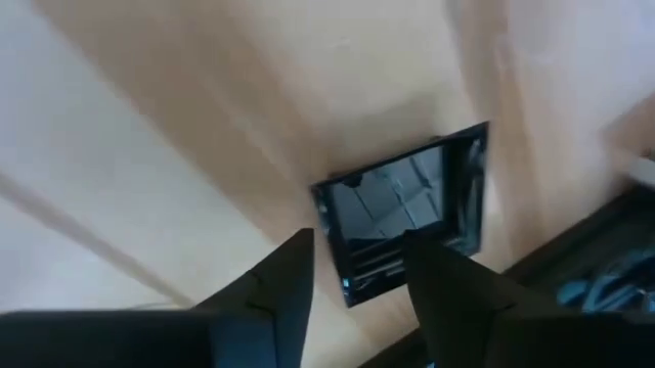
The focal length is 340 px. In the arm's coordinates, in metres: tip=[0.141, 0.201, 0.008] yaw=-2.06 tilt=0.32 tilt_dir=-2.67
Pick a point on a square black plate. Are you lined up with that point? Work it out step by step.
Square black plate: at (404, 210)
Where the gripper would land: (342, 208)
Offset right in the picture ≈ 0.027 m
Offset up in the picture ≈ -0.006 m
Picture right, in the arm's axes = (cos(yaw), sin(yaw)) = (cos(-2.06), sin(-2.06)) = (-0.470, -0.883)
Picture up, in the arm's axes = (-sin(yaw), cos(yaw)) = (0.883, -0.470)
Move = offset right × picture right + offset up × picture up = 0.027 × (-0.470, -0.883) + (-0.006) × (0.883, -0.470) = (-0.018, -0.021) m
New position = tip + move = (0.141, 0.201) + (-0.018, -0.021) = (0.123, 0.180) m
Length of the move = √((-0.018)² + (-0.021)²) = 0.028 m
Lined up (within 0.02 m)? 0.028 ≥ 0.02, so no
